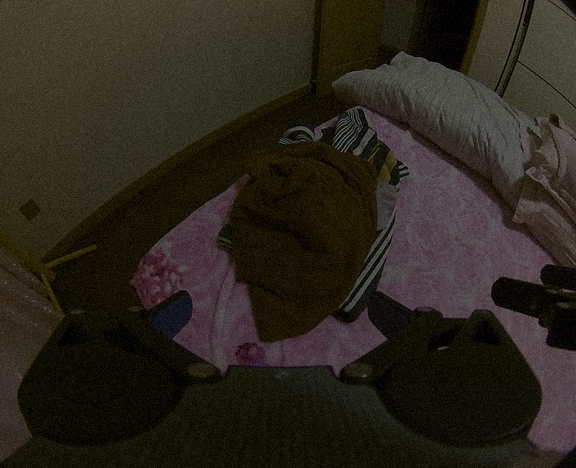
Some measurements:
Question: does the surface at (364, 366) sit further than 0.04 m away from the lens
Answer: yes

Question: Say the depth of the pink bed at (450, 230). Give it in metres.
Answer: 0.546

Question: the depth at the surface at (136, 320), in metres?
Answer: 0.082

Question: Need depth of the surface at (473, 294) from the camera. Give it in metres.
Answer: 0.462

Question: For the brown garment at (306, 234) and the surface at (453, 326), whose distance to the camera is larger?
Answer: brown garment at (306, 234)

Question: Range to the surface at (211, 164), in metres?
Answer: 1.431

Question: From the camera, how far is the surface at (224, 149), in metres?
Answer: 1.494

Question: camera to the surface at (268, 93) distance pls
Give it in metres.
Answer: 1.556

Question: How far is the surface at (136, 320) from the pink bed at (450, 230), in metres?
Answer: 0.642

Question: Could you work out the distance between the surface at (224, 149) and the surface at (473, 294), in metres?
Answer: 1.424

